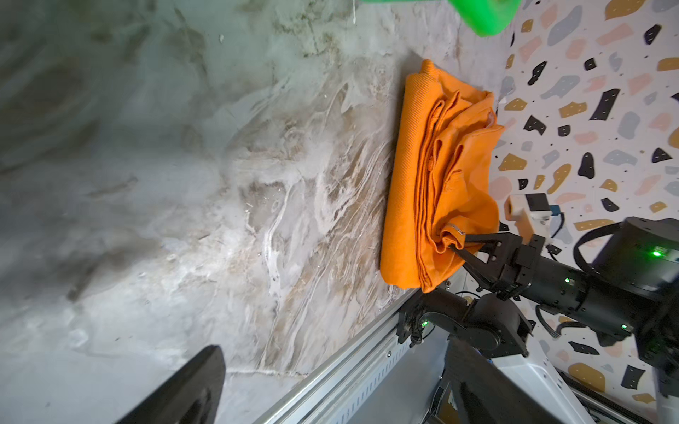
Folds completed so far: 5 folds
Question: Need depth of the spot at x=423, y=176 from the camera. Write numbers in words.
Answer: Two hundred seventy-three millimetres

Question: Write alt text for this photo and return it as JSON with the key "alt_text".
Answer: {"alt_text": "Folded orange cloth on a marbled surface beside black robot arms, with a terrazzo-style pattern in the background"}

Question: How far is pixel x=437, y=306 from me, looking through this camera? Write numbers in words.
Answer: Four hundred twelve millimetres

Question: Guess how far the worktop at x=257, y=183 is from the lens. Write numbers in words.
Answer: One hundred fifty-three millimetres

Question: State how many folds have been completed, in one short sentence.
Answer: 5 folds have been completed.

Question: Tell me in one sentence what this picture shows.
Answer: A black robot arm's gripper is at a folded orange cloth on a marble-patterned surface, with a speckled terrazzo-style pattern behind it.

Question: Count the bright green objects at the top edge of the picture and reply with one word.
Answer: One

